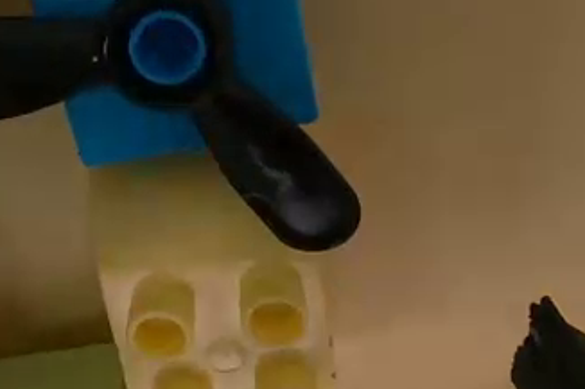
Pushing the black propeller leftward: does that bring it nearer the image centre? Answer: no
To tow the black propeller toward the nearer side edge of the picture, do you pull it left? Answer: yes
